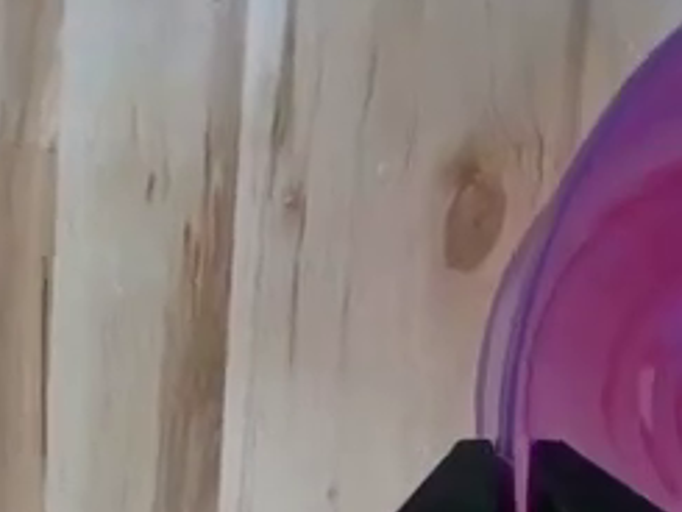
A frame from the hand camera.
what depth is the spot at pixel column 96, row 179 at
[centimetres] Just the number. 23.7
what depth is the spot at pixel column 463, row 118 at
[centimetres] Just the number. 25.2
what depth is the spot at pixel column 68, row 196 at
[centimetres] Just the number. 23.6
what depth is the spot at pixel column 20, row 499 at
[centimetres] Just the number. 23.5
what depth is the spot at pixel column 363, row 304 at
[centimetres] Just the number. 24.9
